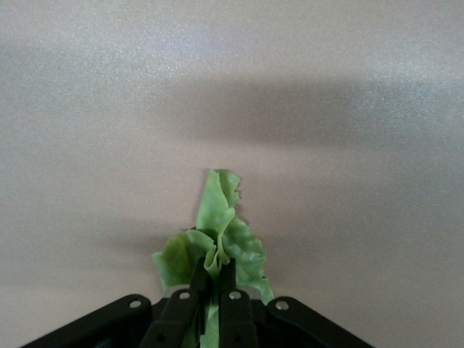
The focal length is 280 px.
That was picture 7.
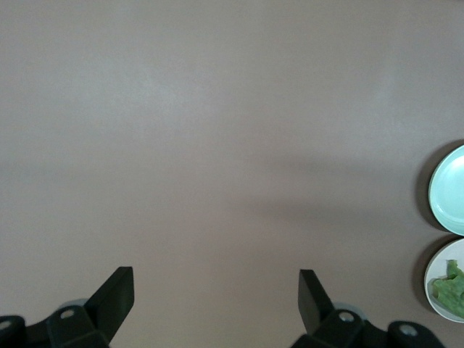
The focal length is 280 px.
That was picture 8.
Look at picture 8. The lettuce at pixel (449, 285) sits 591 mm from the camera.
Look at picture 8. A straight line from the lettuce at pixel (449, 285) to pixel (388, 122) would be 373 mm long.
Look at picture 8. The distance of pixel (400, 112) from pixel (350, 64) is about 140 mm.
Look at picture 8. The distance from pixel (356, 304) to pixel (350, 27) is 572 mm.
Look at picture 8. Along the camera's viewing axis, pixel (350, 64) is 536 mm out.
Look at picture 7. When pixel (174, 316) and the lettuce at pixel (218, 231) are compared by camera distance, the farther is the lettuce at pixel (218, 231).
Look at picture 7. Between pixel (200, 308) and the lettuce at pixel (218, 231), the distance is 41 mm.
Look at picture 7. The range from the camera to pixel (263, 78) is 134 mm.
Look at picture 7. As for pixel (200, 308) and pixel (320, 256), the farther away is pixel (320, 256).
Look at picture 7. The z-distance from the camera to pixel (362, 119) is 140 mm.
